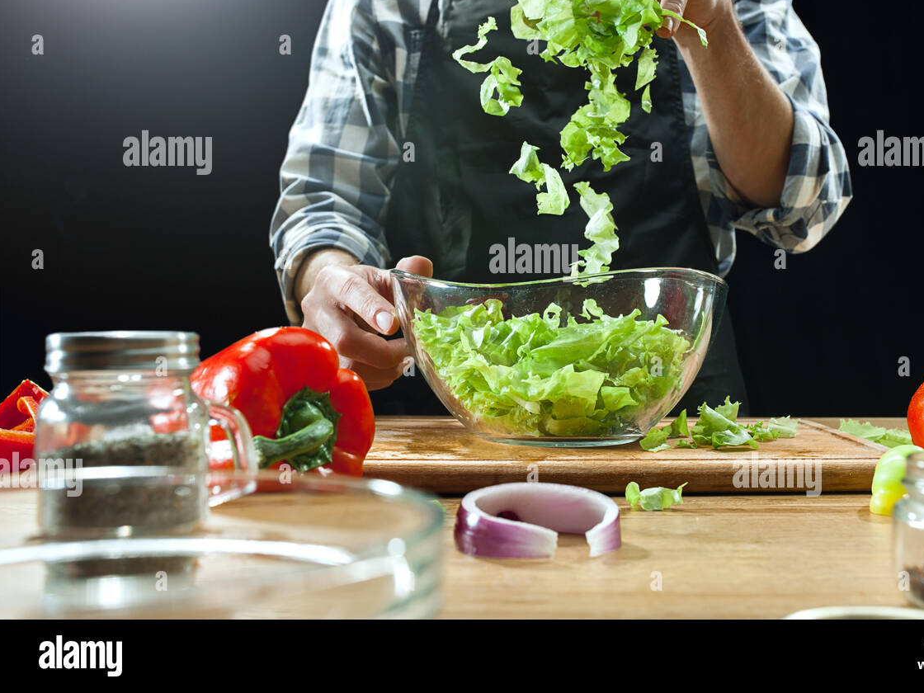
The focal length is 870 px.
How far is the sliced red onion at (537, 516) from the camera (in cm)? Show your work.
Edge pixels: (455, 521), (619, 520)
Real span ≈ 14.1 cm
Apparent span = sqrt((619 - 455)^2 + (521 - 520)^2) = 164 px
Depth = focal length * real span / apparent span = 870 * 14.1 / 164 = 74.8 cm
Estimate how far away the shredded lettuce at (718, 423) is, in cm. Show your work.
Edge pixels: (644, 435), (797, 433)
Real span ≈ 21.6 cm
Apparent span = sqrt((797 - 644)^2 + (435 - 433)^2) = 153 px
Depth = focal length * real span / apparent span = 870 * 21.6 / 153 = 122.8 cm
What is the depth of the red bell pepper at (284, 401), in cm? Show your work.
Edge pixels: (193, 388), (366, 388)
Real span ≈ 19.7 cm
Apparent span = 366 - 193 = 173 px
Depth = focal length * real span / apparent span = 870 * 19.7 / 173 = 99.1 cm
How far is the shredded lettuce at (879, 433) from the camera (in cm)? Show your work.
Edge pixels: (839, 426), (912, 442)
Real span ≈ 11.4 cm
Apparent span = sqrt((912 - 839)^2 + (442 - 426)^2) = 75 px
Depth = focal length * real span / apparent span = 870 * 11.4 / 75 = 132.2 cm
